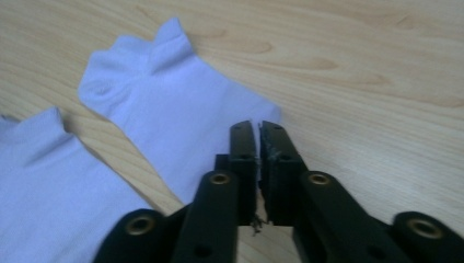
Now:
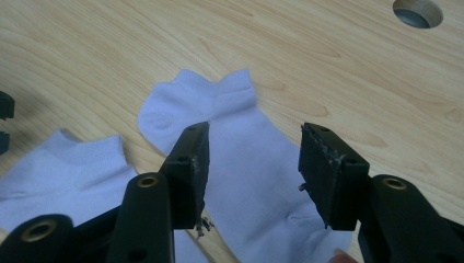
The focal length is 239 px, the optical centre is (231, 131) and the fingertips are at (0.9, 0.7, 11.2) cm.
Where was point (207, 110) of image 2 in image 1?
[143, 67]
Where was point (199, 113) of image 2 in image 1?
[137, 72]
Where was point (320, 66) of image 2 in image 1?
[260, 6]
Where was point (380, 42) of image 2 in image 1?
out of view
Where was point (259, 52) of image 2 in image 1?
[196, 5]
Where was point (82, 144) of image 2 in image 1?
[21, 122]
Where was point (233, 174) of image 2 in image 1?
[176, 123]
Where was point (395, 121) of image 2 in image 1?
[344, 41]
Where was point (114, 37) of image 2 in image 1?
[53, 23]
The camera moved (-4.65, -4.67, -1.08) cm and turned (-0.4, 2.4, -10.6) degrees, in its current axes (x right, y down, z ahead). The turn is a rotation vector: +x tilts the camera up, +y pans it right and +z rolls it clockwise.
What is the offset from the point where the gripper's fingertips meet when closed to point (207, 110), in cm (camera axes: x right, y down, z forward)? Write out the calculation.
Match in image 1: (143, 67)
Lens distortion: small
Corrected for the turn = (143, 67) rotated by (0.4, -2.4, 10.6) degrees = (145, 48)
Parallax in x = 145 - 207 = -62 px
Pixels from centre = 145 - 231 = -86 px
Depth = (focal length * move right - pixels from centre * move ahead) / parallax = (239 * (-4.65) - (-86) * (-1.08)) / (-62) = (-1111.35 - 92.88) / (-62) = -1204.23 / (-62) = 19.4 cm
Right of the camera = (x - centre x) * depth / focal length = (207 - 231) * 19.4 / 239 = -1.9 cm
Down from the camera = (y - centre y) * depth / focal length = (110 - 131) * 19.4 / 239 = -1.7 cm
From the fingertips = (right, down, depth) - fingertips = (-1.9, -1.7, 19.4) - (0.9, 0.7, 11.2) = (-2.8, -2.4, 8.2) cm
Would the fingertips close on that exact spot? no
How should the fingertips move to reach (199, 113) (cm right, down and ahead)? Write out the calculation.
Match in image 1: (137, 72)
Lens distortion: small
Corrected for the turn = (137, 72) rotated by (0.4, -2.4, 10.6) degrees = (138, 52)
Parallax in x = 138 - 199 = -61 px
Pixels from centre = 138 - 231 = -93 px
Depth = (focal length * move right - pixels from centre * move ahead) / parallax = (239 * (-4.65) - (-93) * (-1.08)) / (-61) = (-1111.35 - 100.44) / (-61) = -1211.79 / (-61) = 19.9 cm
Right of the camera = (x - centre x) * depth / focal length = (199 - 231) * 19.9 / 239 = -2.7 cm
Down from the camera = (y - centre y) * depth / focal length = (113 - 131) * 19.9 / 239 = -1.5 cm
From the fingertips = (right, down, depth) - fingertips = (-2.7, -1.5, 19.9) - (0.9, 0.7, 11.2) = (-3.6, -2.2, 8.7) cm
Would the fingertips close on that exact spot? no
